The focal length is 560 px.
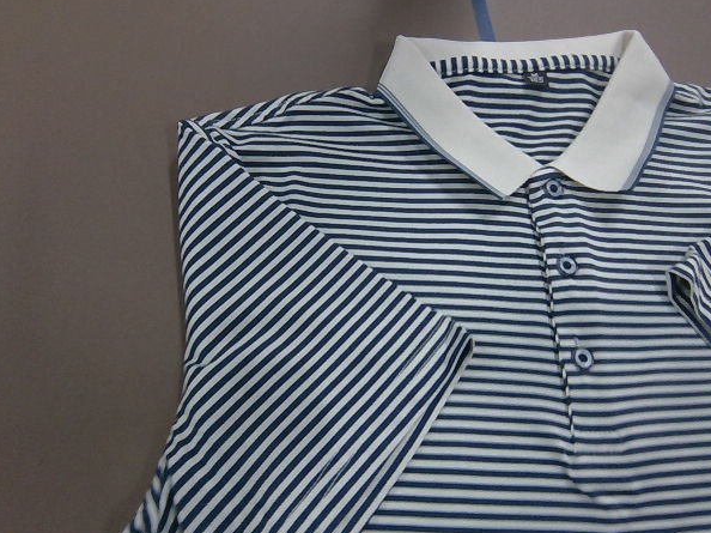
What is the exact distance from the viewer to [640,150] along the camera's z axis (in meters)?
0.335

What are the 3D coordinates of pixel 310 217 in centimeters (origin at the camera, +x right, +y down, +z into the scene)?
(-2.4, -2.7, 30.3)

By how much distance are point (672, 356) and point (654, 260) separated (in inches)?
2.19

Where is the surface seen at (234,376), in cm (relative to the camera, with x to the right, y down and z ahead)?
(-5.7, 5.2, 26.2)

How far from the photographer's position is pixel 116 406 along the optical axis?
0.256m

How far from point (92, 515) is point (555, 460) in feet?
0.686

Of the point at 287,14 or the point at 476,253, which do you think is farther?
the point at 287,14

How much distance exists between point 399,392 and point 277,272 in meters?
0.085

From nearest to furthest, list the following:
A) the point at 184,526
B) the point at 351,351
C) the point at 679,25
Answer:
the point at 184,526, the point at 351,351, the point at 679,25

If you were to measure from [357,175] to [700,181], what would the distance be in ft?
0.689

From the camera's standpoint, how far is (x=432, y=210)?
313 mm

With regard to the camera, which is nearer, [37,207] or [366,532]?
[366,532]

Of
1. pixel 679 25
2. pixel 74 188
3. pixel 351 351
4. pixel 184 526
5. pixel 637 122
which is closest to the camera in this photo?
pixel 184 526

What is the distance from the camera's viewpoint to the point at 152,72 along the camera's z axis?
0.332 metres

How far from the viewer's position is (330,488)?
24.9cm

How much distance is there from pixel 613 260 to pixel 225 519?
0.783 feet

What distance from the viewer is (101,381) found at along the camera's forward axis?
0.260 m

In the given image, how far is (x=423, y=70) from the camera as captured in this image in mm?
328

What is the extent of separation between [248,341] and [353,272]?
64 mm

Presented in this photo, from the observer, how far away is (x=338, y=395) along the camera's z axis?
0.865ft

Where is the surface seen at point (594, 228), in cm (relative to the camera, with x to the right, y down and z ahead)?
(13.6, -2.2, 31.6)

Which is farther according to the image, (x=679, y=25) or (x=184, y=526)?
(x=679, y=25)

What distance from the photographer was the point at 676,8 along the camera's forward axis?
0.392m
